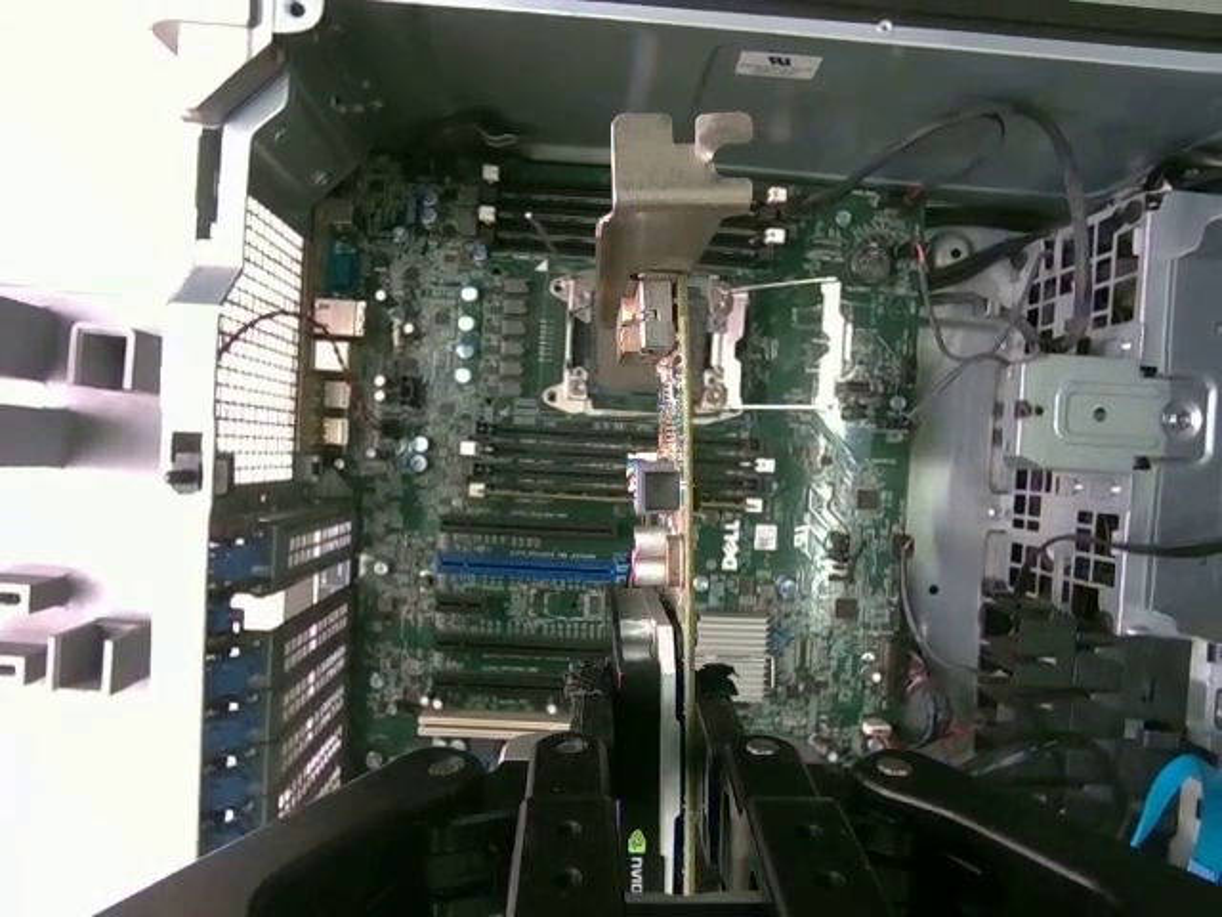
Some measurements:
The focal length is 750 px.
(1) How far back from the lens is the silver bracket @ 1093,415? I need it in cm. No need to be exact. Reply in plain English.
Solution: In this image, the depth of the silver bracket @ 1093,415 is roughly 32 centimeters.
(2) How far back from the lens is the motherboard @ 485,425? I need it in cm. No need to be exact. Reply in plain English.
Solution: In this image, the depth of the motherboard @ 485,425 is roughly 38 centimeters.
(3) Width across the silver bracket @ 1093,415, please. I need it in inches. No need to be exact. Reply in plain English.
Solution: To fit around the silver bracket @ 1093,415, the fingers should spread 2 inches.
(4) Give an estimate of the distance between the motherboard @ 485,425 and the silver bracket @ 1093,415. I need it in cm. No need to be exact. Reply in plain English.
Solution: The straight-line distance between the motherboard @ 485,425 and the silver bracket @ 1093,415 is 28 centimeters.
